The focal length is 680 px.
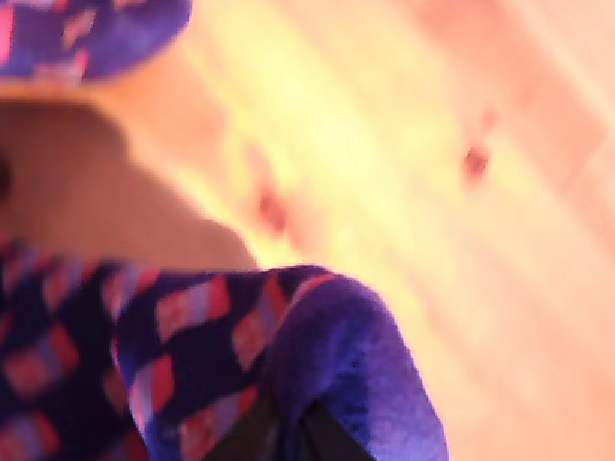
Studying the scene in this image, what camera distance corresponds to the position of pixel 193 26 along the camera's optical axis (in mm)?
277

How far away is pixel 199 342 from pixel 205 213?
119mm

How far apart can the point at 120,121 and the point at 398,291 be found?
13.6 cm

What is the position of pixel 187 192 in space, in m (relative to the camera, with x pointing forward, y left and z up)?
(0.269, 0.047, 0.015)

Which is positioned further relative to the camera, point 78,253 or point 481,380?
point 481,380

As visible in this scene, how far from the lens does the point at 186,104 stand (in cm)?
27.3

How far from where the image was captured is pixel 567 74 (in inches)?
13.47

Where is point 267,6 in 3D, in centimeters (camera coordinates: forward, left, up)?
(29.0, 1.7, 9.3)

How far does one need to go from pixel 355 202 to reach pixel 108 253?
0.11 meters

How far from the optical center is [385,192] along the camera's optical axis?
301mm

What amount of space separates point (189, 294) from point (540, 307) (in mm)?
205

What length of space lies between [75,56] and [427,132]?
156 millimetres

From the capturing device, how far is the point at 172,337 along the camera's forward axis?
0.17 metres

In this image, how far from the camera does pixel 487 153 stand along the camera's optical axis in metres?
0.32

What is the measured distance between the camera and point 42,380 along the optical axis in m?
0.22

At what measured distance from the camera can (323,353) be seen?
0.388ft

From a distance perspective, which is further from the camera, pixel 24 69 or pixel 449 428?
pixel 449 428

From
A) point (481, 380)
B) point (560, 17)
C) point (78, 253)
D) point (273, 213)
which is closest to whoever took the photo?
point (78, 253)

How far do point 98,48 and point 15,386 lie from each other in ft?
0.38

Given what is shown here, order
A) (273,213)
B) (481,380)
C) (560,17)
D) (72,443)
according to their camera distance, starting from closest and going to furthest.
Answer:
(72,443), (273,213), (481,380), (560,17)

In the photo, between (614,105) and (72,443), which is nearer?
(72,443)

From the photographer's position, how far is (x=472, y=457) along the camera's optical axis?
303mm

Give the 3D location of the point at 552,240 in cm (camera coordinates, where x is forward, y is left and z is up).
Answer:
(32.9, -11.6, -0.5)
